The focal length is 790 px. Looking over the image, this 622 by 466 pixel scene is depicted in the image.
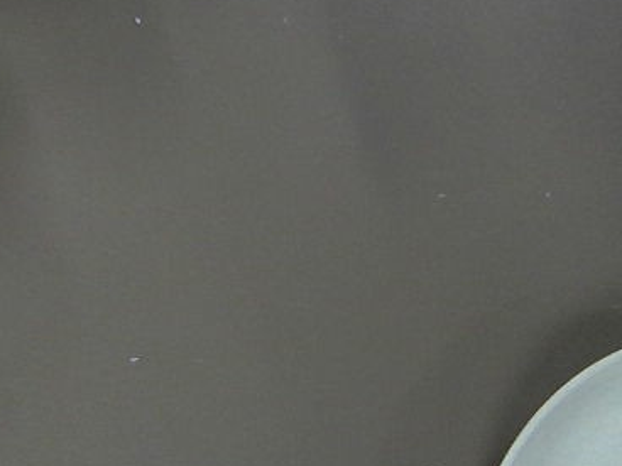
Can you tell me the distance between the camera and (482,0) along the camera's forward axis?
33.1 cm

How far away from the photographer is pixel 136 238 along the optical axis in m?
0.304

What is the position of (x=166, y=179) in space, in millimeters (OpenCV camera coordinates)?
(-56, -21, 307)

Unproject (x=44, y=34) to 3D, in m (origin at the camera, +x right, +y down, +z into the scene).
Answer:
(-0.105, -0.078, 0.308)

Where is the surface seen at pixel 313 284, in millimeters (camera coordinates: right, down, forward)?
(1, 20, 309)

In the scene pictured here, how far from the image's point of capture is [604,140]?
1.082ft

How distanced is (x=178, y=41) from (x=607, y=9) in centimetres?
18.6

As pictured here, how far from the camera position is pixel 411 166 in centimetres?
31.9

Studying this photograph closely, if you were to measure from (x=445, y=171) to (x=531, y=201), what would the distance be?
0.125ft

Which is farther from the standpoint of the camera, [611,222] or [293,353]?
[611,222]

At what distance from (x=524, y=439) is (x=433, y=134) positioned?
0.123 metres

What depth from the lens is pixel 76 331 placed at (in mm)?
298

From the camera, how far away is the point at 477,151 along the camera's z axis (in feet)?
1.059

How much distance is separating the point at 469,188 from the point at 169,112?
12.5 centimetres

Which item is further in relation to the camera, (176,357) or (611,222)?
(611,222)

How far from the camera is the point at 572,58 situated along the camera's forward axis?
33.2cm

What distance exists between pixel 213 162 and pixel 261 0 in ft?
0.233

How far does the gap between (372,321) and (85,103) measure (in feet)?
0.463

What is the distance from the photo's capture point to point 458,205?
1.049ft

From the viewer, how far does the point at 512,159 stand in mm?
324
